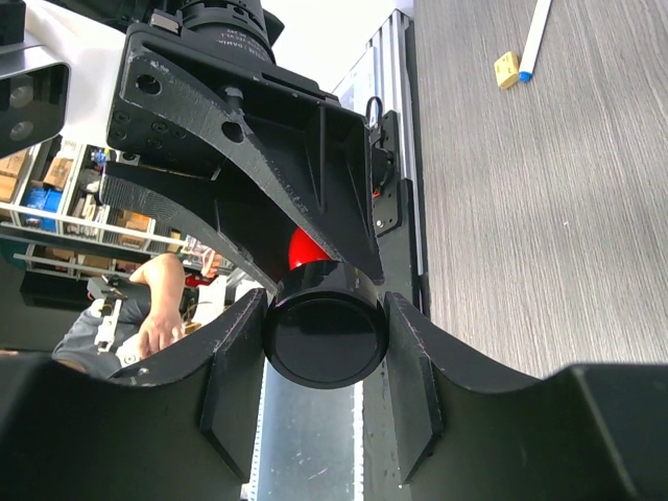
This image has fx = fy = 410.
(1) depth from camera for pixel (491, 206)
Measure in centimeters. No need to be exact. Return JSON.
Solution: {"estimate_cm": 43}
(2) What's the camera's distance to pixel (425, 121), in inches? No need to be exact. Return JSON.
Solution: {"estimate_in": 22}
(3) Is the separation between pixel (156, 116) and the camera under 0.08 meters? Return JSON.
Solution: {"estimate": false}
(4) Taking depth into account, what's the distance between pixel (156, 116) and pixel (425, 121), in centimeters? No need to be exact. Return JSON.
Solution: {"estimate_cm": 46}
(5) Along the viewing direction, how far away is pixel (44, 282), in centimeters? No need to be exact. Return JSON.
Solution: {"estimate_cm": 412}
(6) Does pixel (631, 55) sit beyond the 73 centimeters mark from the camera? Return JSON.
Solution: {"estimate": false}
